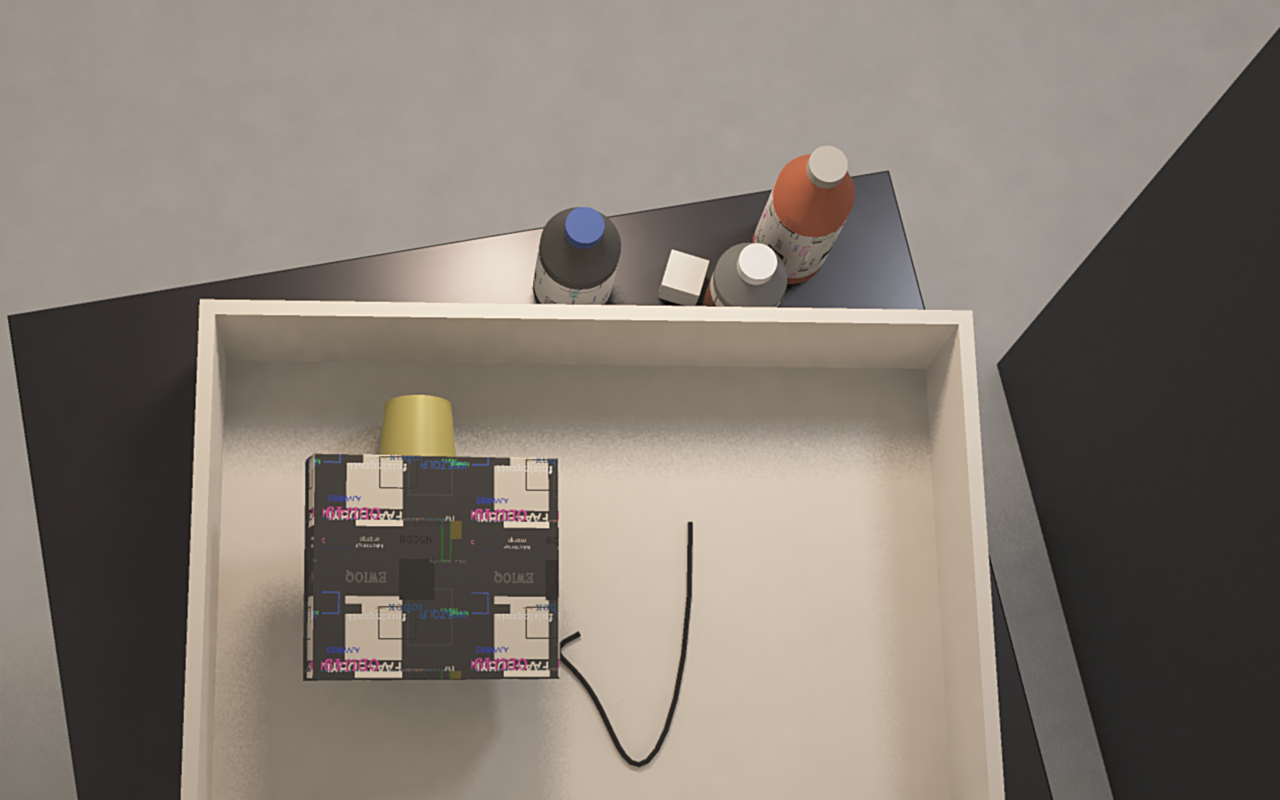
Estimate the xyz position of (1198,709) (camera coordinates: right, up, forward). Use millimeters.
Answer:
(563, -312, 2251)

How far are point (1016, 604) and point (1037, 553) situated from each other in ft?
0.22

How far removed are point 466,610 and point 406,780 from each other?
162 millimetres

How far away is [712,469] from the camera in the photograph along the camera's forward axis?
5.981 ft

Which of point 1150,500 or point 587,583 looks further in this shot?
point 1150,500

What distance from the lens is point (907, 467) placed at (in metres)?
1.84

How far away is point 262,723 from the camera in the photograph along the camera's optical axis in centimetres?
172.7

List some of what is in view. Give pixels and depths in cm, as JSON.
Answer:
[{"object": "bottle", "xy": [747, 278], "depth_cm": 175.5}]

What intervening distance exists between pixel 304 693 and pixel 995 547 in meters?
1.12

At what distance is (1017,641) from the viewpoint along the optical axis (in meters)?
2.59

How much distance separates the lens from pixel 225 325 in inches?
67.81

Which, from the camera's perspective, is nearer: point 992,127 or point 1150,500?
point 1150,500

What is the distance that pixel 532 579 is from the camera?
5.493 feet

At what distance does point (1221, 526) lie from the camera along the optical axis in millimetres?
2115

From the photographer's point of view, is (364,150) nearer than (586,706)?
No

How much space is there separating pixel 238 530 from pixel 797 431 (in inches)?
18.12

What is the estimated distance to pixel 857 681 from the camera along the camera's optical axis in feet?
5.85

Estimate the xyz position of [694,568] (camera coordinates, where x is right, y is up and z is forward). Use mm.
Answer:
(44, -136, 1797)
